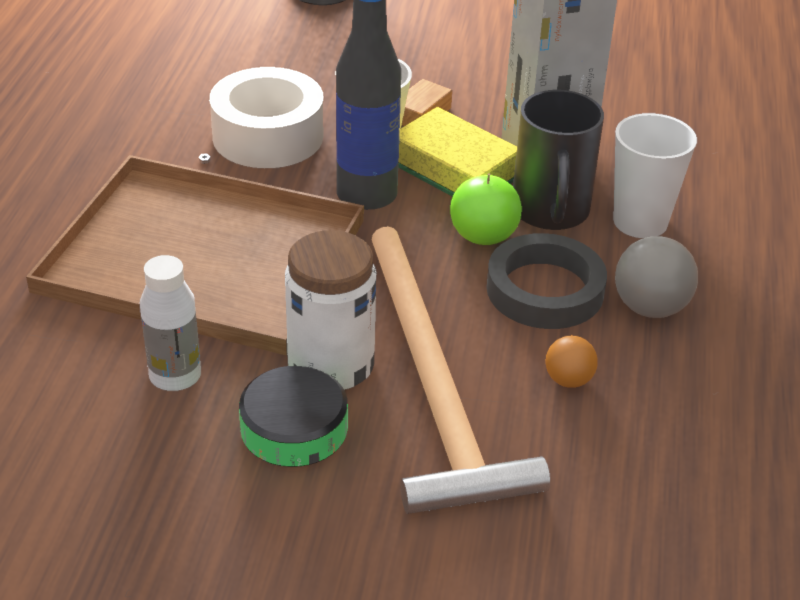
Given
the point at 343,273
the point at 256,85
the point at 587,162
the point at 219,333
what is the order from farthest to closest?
the point at 256,85
the point at 587,162
the point at 219,333
the point at 343,273

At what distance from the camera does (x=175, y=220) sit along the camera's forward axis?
1277 mm

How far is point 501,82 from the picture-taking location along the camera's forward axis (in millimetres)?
1489

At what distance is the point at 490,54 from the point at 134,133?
1.368ft

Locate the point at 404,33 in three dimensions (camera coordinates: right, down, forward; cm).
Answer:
(0.5, -30.9, 156.5)

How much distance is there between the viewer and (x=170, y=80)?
1473 millimetres

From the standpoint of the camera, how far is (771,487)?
1045 mm

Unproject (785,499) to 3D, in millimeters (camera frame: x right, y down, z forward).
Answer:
(296, 153, 1036)

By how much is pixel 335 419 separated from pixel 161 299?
6.49 inches

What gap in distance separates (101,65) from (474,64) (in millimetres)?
415

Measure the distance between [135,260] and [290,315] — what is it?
0.733 feet

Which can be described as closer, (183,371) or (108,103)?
(183,371)

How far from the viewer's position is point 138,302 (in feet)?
3.81

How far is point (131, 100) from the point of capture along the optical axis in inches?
56.68

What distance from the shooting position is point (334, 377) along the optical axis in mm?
1094

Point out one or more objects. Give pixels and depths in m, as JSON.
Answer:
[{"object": "cup", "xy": [649, 175], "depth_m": 1.225}, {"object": "mug", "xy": [557, 158], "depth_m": 1.234}]

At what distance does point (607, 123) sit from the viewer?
1432mm

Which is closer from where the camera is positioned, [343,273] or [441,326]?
[343,273]
